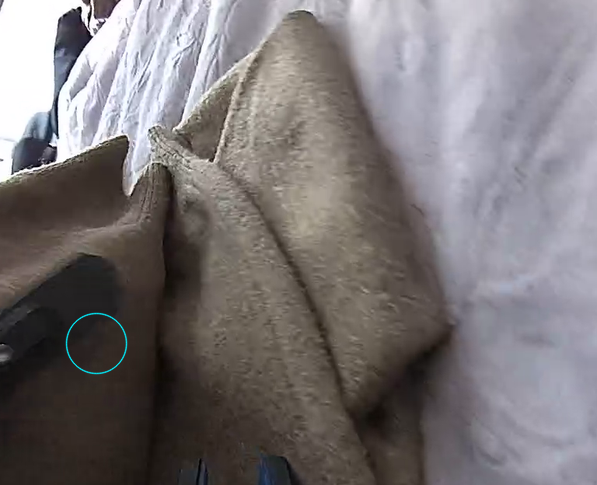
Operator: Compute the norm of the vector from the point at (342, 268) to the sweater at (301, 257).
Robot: 0.6 inches.
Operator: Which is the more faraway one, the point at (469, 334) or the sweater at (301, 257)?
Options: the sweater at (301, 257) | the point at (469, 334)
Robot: the sweater at (301, 257)
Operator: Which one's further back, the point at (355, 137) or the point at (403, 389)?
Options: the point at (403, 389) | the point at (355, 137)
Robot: the point at (355, 137)
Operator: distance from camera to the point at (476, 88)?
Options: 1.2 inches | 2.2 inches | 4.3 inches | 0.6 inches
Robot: 4.3 inches
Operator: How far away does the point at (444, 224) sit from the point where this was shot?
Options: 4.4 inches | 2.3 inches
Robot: 4.4 inches
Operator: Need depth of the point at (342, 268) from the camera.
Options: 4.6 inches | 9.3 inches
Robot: 4.6 inches
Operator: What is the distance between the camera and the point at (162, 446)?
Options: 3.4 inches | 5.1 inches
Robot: 5.1 inches
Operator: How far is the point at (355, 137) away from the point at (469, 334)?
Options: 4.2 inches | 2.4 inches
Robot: 2.4 inches
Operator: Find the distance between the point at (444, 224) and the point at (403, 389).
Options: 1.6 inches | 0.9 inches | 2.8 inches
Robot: 1.6 inches
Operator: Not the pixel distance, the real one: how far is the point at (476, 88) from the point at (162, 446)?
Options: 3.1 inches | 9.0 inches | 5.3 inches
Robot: 5.3 inches
